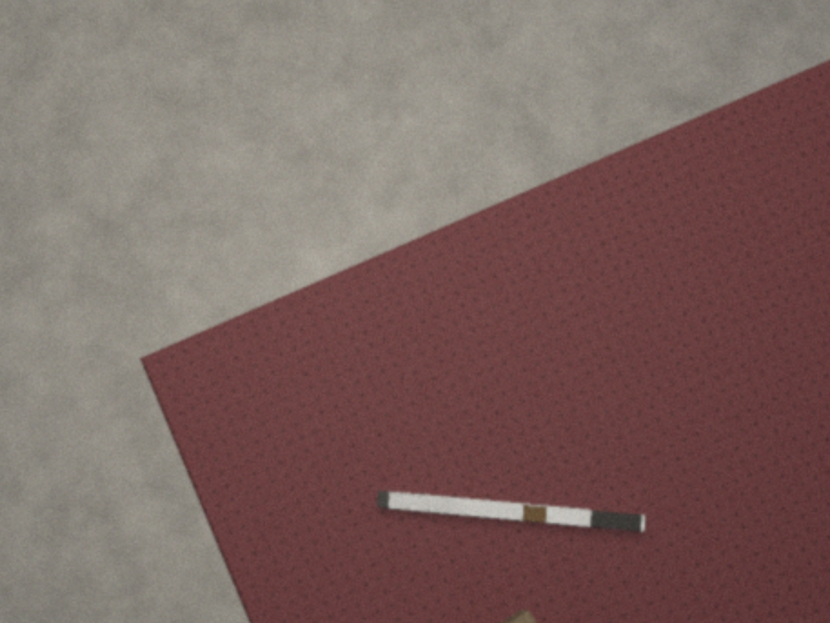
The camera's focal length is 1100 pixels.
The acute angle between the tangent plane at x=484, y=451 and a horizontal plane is 0 deg.
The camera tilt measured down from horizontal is 76 deg.
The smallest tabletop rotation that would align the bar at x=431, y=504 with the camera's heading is 81 deg.
